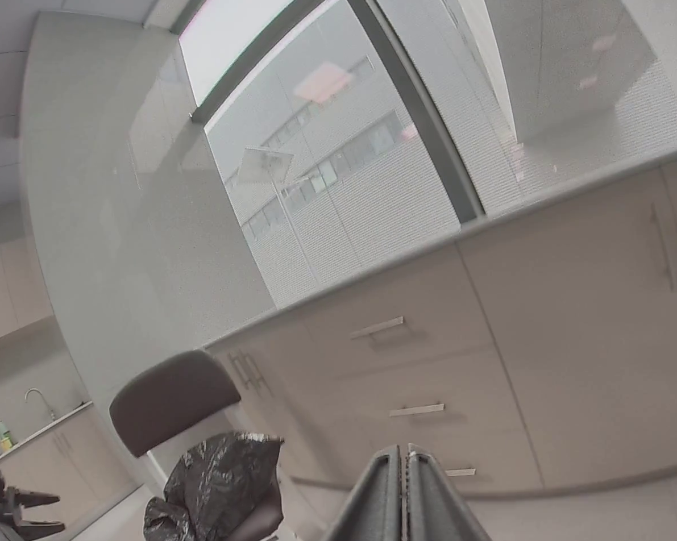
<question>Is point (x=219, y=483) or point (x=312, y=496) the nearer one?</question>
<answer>point (x=219, y=483)</answer>
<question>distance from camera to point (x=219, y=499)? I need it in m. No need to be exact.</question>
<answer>0.46</answer>
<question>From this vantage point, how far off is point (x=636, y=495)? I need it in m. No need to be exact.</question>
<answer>0.36</answer>
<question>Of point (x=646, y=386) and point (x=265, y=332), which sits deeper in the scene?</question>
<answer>point (x=265, y=332)</answer>
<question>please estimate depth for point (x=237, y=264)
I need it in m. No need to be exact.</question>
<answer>1.62</answer>
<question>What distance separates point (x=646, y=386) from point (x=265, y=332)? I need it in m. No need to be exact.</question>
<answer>0.97</answer>
